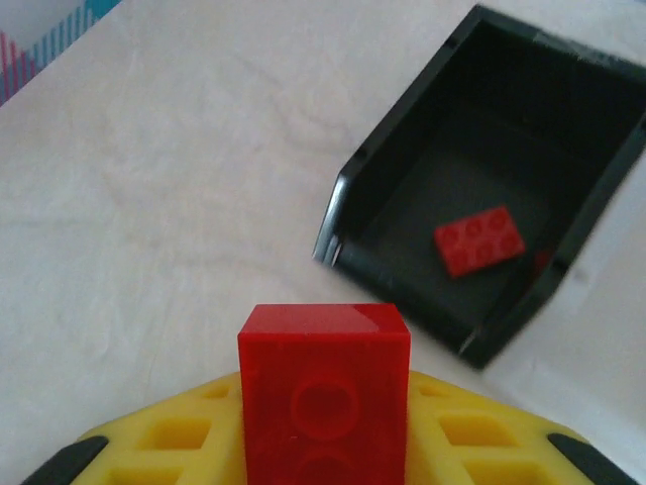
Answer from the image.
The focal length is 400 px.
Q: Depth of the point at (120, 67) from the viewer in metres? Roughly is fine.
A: 0.38 meters
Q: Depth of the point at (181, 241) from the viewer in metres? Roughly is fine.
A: 0.31 meters
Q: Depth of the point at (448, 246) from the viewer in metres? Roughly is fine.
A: 0.25 meters
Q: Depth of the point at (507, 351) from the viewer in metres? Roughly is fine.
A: 0.25 meters
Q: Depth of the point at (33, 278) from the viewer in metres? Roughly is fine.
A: 0.32 meters
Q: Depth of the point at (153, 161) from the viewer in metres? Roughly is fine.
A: 0.34 meters
